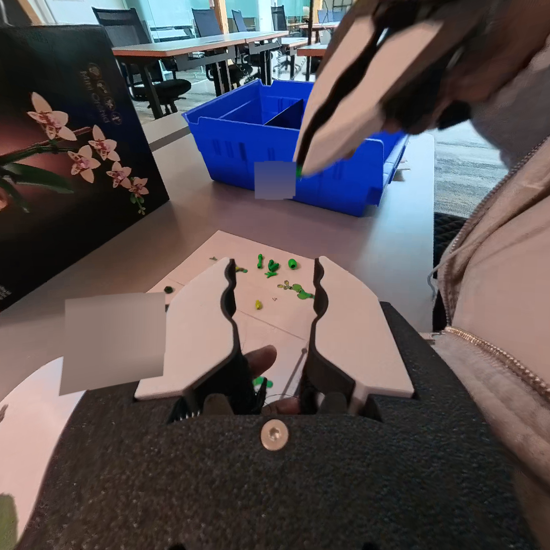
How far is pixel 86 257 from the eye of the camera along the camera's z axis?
0.280 m

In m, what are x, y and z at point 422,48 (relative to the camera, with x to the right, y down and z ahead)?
(0.075, -0.115, 0.117)

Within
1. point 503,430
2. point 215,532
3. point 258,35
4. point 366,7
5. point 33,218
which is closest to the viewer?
point 215,532

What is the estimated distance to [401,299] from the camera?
0.223m

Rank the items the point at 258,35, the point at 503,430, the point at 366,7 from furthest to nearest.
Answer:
1. the point at 258,35
2. the point at 366,7
3. the point at 503,430

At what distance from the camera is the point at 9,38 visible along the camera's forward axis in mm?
180

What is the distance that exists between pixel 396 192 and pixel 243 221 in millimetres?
243

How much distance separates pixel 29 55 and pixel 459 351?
39.0 centimetres

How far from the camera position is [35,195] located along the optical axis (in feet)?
0.731

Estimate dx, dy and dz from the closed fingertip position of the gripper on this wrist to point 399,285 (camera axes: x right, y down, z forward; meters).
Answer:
(0.127, 0.020, 0.091)

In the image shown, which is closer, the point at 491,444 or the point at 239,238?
the point at 491,444

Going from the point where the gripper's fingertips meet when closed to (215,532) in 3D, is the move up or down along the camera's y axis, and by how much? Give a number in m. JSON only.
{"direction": "down", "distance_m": 0.051}

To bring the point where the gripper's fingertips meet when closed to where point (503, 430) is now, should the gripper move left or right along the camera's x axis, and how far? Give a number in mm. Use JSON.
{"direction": "right", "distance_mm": 106}

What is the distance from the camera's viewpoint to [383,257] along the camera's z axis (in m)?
0.263

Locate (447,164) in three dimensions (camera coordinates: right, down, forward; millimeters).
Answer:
(1464, -939, 1957)

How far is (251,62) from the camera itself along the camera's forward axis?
131.38 inches

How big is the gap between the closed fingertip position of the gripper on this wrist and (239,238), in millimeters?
162

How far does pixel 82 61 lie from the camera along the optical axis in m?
0.222

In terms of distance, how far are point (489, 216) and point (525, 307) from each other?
86 millimetres

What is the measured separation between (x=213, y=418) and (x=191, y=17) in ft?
19.613

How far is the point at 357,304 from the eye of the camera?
0.297ft

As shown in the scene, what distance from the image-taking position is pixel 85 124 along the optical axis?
0.239 meters

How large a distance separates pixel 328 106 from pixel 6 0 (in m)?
0.385

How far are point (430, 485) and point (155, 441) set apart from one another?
5.4 centimetres

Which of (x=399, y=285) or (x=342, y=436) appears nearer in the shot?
(x=342, y=436)

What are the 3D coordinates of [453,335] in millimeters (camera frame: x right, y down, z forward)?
(116, 40, 150)

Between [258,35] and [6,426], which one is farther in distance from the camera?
[258,35]
